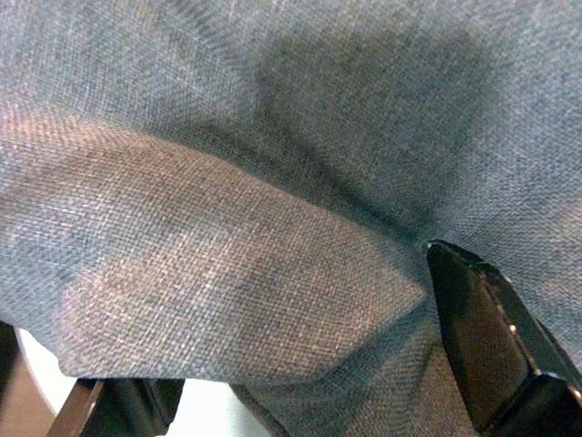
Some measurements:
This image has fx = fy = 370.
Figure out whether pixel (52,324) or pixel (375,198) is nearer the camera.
Pixel (52,324).
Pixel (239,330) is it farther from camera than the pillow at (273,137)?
No.
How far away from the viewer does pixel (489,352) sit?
7.3 cm.
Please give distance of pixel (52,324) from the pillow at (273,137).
5.8 cm.
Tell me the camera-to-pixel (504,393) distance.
6.7 cm.
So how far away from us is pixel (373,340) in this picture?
7.8 cm.
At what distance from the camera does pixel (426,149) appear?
8.4 cm.
